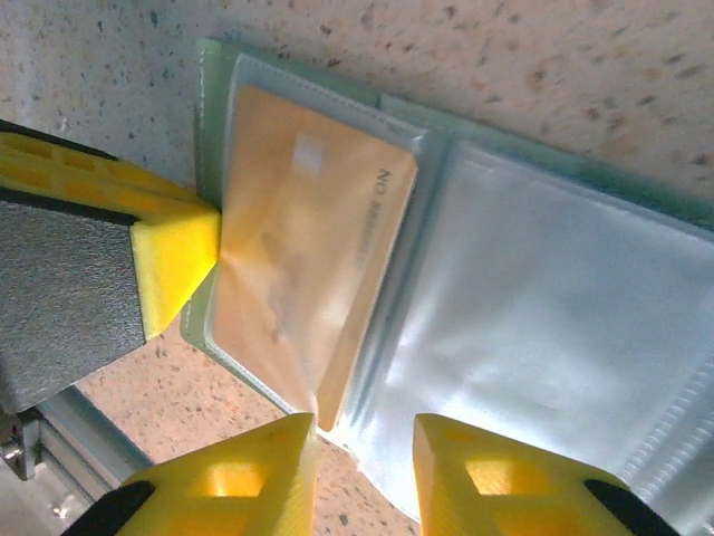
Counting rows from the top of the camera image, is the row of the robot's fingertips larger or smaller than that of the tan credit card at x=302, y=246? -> Larger.
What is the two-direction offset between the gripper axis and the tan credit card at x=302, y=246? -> 0.6 in to the left, 1.1 in up.
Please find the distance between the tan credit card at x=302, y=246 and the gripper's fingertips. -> About 1.9 in.
